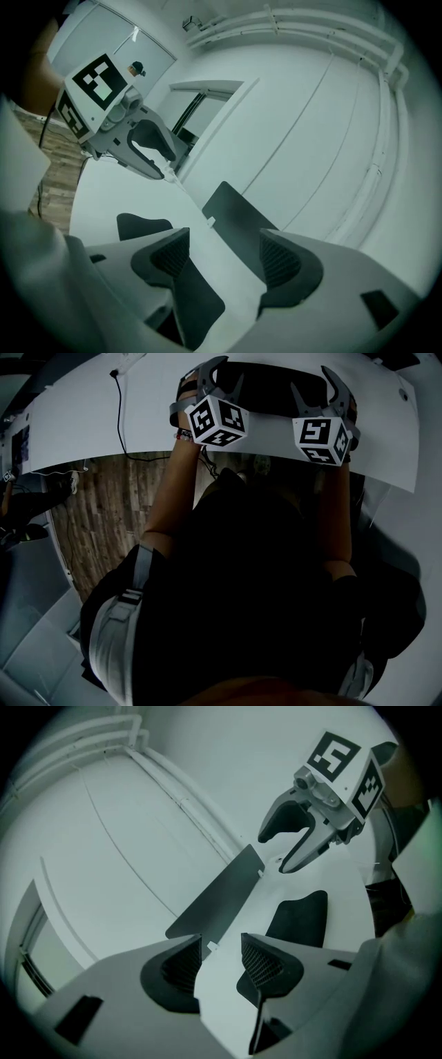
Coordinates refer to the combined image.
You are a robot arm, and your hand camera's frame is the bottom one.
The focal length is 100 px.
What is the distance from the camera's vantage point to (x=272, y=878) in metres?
0.674

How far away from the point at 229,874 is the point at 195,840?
0.354 metres

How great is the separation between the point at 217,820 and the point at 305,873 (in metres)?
0.774

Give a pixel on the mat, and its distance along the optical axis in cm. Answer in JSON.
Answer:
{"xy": [221, 895], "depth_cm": 55.8}

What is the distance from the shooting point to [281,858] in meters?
0.800

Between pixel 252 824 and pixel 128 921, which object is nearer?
pixel 128 921

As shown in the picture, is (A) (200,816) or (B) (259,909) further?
(A) (200,816)

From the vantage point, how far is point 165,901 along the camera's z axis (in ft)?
1.680

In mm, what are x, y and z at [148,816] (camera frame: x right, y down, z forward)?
(-472, -436, 524)

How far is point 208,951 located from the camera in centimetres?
45.7

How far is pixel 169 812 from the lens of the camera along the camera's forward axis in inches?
24.30

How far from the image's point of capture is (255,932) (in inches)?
16.82

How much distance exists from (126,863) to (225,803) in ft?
2.862

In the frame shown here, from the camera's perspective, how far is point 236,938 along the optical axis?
466 mm

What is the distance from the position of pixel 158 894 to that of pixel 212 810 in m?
0.788

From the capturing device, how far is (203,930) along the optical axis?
18.37 inches

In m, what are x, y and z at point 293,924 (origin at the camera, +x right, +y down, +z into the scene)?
(0.267, 0.149, 0.323)

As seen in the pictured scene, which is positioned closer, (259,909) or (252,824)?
(259,909)
